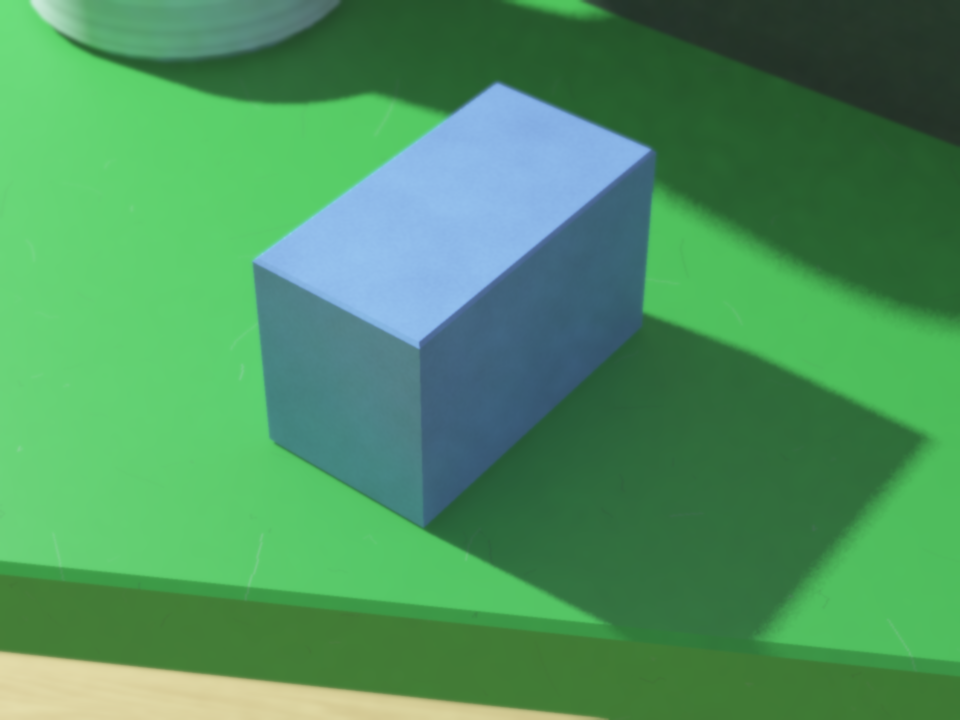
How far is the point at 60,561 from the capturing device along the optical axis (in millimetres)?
389

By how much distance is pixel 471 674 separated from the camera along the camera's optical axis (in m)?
0.390

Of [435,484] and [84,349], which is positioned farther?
[84,349]

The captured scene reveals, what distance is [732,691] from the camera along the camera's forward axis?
0.382 m

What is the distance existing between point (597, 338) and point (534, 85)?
0.390 feet

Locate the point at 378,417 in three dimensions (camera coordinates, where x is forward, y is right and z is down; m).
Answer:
(0.383, -0.021, 0.012)

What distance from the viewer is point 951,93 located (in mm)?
492

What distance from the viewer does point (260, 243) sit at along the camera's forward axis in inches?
18.42

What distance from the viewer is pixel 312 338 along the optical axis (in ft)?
1.256

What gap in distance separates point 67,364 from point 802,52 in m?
0.218

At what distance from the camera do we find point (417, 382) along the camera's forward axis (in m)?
0.368

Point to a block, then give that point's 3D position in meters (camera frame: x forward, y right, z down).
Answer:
(454,298), at (0.372, -0.005, -0.012)

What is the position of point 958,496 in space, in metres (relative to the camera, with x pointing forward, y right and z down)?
(0.404, 0.103, 0.029)

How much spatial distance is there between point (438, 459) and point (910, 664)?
0.103m

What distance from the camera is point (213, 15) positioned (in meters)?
0.516

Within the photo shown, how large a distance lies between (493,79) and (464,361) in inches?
6.47

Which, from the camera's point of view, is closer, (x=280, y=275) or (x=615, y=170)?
(x=280, y=275)

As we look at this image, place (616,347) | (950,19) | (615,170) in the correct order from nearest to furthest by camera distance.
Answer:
(615,170)
(616,347)
(950,19)
